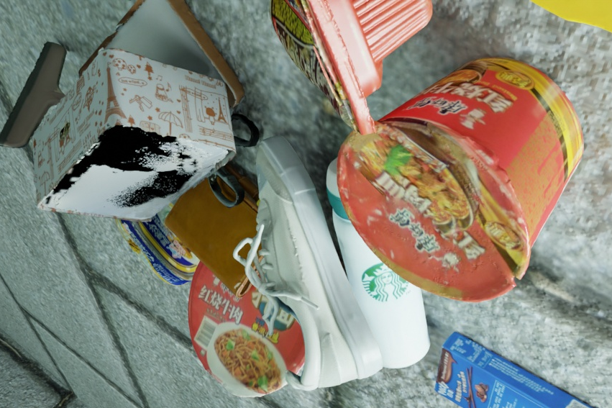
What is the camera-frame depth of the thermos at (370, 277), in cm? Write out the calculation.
Edges: (332, 160), (415, 362)
Actual size across the line of sight ≈ 19.8 cm
Apparent size = √((415 - 332)² + (362 - 160)²) = 218 px
Focal length ≈ 660 px
Distance from the camera = focal length × actual size / apparent size = 660 × 19.8 / 218 = 59.9 cm
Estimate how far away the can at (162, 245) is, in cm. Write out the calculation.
Edges: (116, 219), (191, 279)
Actual size across the line of sight ≈ 13.1 cm
Apparent size = √((191 - 116)² + (279 - 219)²) = 96 px
Distance from the camera = focal length × actual size / apparent size = 660 × 13.1 / 96 = 90.1 cm
